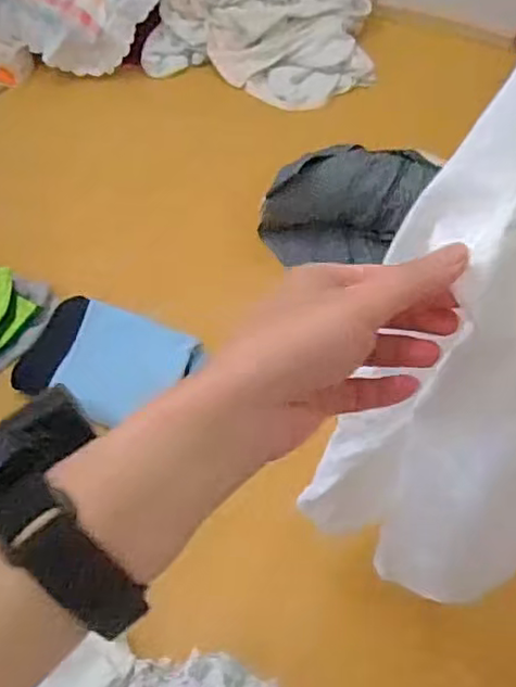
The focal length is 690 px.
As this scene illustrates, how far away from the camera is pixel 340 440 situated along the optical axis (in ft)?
1.904

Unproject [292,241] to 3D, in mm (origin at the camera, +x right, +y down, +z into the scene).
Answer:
(61, -181, 1215)

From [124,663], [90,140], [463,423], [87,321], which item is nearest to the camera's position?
[463,423]

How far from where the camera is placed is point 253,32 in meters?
1.525

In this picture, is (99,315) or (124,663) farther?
(99,315)

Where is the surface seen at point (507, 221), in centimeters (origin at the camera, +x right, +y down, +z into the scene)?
(10.4, -5.1, 28.8)

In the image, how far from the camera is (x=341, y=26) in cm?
149.8

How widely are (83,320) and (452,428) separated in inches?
30.40

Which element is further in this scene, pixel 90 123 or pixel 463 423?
pixel 90 123

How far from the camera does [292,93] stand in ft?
4.772

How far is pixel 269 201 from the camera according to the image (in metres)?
1.195

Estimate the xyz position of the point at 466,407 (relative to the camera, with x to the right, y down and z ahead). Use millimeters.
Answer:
(115, 35, 379)

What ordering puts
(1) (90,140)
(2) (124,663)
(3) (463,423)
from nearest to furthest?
(3) (463,423) < (2) (124,663) < (1) (90,140)

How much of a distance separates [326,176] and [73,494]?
1005mm

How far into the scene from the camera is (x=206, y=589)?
2.751ft

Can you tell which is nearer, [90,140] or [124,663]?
[124,663]

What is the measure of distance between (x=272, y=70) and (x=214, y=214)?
379mm

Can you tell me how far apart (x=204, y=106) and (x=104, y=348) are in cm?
69.1

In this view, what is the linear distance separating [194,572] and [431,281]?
657 mm

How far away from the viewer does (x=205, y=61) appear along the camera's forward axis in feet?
5.060

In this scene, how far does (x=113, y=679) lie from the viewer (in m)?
0.753

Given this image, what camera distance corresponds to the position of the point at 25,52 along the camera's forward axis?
1460mm

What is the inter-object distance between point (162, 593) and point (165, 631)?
0.140 feet
